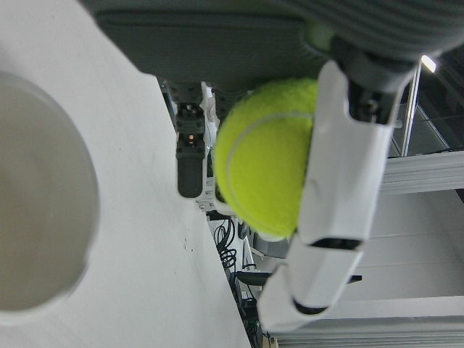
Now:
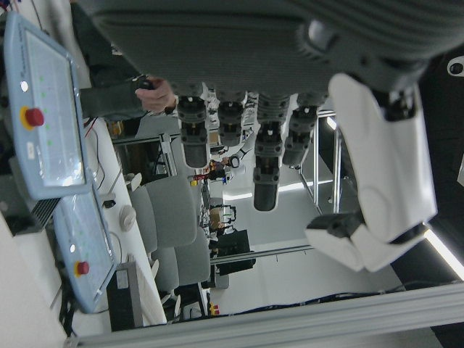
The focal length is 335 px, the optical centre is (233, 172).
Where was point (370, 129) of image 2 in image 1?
moved
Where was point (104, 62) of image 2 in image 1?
out of view
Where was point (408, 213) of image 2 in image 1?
moved
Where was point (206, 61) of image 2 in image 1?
on the gripper
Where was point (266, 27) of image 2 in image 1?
on the gripper
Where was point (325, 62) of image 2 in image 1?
on the gripper
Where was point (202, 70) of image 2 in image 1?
on the gripper
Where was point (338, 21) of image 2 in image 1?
on the gripper
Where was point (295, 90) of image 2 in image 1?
on the gripper
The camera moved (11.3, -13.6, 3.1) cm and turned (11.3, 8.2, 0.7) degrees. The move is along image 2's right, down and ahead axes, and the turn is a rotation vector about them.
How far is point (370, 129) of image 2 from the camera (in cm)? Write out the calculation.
In image 1: it moved, so can't triangulate
Depth by eye ~ 8.9 cm
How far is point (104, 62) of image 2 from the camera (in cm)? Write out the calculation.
In image 1: out of view, so can't triangulate
Depth by eye ~ 108.7 cm
